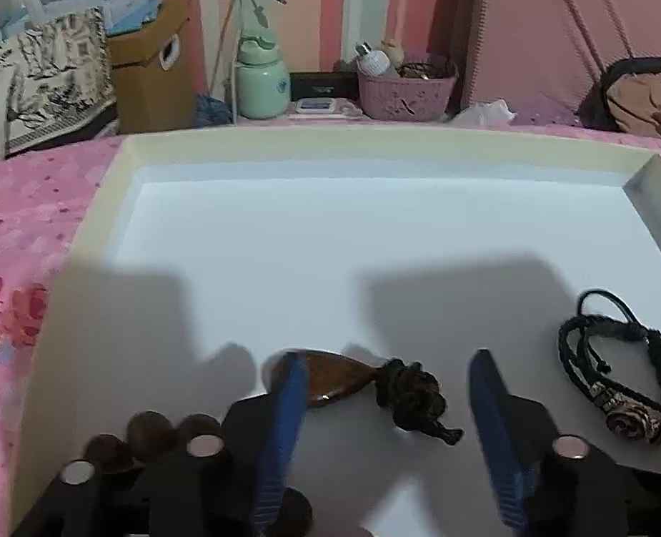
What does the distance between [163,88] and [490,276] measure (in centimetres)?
67.6

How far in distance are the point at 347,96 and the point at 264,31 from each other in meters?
0.225

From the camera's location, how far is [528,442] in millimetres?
78

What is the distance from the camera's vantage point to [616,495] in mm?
57

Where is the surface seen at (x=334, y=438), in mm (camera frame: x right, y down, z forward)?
(0, 62, 154)

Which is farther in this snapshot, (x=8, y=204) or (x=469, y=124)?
(x=469, y=124)

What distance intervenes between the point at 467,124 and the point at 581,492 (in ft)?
2.618

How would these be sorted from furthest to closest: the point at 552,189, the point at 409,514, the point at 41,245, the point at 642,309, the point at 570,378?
the point at 552,189, the point at 41,245, the point at 642,309, the point at 570,378, the point at 409,514

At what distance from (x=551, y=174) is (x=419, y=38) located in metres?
0.731

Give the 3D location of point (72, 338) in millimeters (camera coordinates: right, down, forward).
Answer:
(-109, 29, 161)

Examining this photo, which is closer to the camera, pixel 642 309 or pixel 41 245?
pixel 642 309

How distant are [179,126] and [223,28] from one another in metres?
0.219

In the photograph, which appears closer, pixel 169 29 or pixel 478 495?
pixel 478 495

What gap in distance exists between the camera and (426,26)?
31.93 inches

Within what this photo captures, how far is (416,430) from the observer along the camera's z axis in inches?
5.85

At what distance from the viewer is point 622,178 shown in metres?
0.243

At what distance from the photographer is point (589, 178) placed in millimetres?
243

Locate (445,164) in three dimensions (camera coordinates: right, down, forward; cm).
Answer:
(6.4, -5.9, 23.9)

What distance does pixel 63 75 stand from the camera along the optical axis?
0.425 meters

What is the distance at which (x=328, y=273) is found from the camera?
20.3cm

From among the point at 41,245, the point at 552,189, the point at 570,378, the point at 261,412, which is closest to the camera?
the point at 261,412

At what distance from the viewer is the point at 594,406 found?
15.7 cm

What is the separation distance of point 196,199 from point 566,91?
0.834 m
